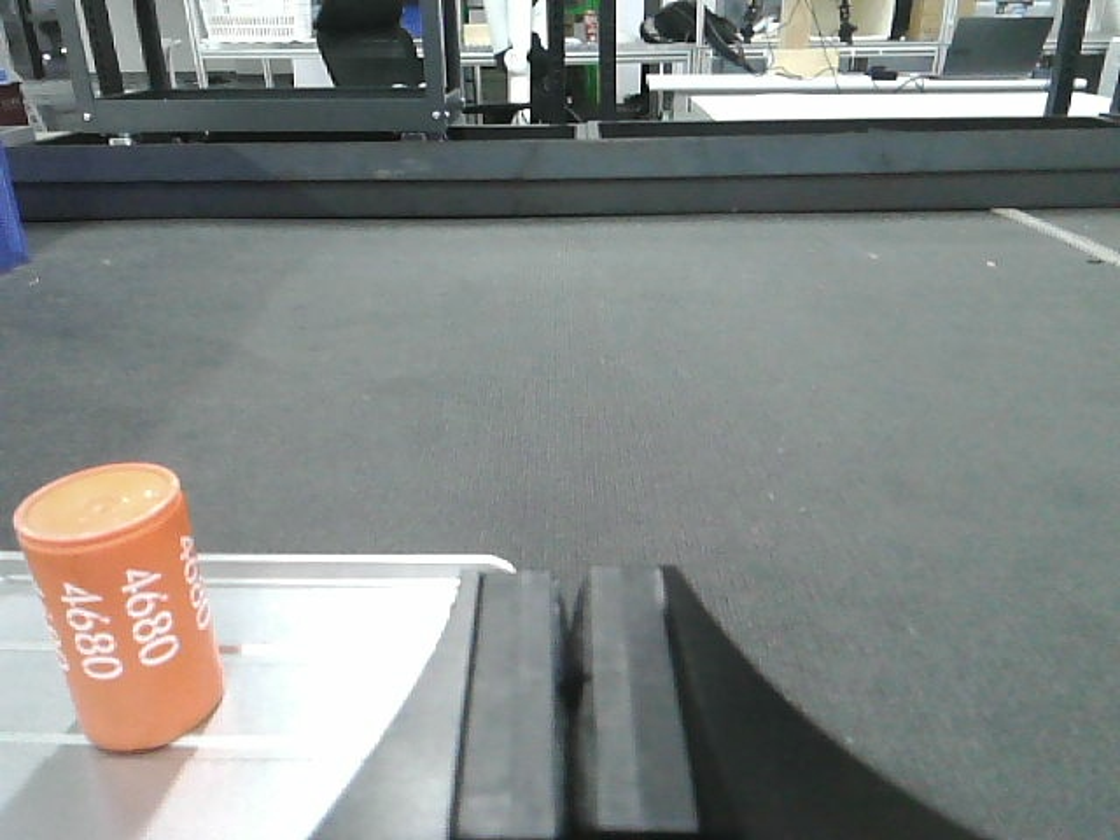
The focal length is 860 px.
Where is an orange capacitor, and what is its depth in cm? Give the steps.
Location: (123, 604)
Edge pixels: (84, 469), (176, 739)
Size in pixels = √((176 - 84)² + (739 - 469)²) = 285 px
Physical size ≈ 9.3 cm
Distance = focal length × physical size / size in pixels = 860 × 9.3 / 285 = 28.1 cm
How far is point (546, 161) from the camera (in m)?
0.916
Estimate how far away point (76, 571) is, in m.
0.251
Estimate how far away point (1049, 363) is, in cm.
55.2
